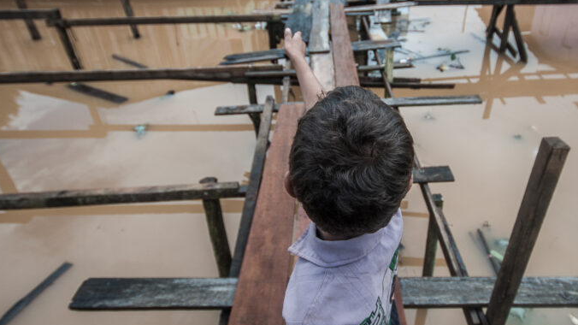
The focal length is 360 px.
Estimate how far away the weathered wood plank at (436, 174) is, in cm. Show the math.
Opposite edges: (413, 175), (452, 173)
Physical size ≈ 30.5 cm
Size in the image = √((452 - 413)² + (175 - 173)²) = 39 px
Distance from the camera = focal length · physical size / size in the image = 360 · 30.5 / 39 = 281.5 cm
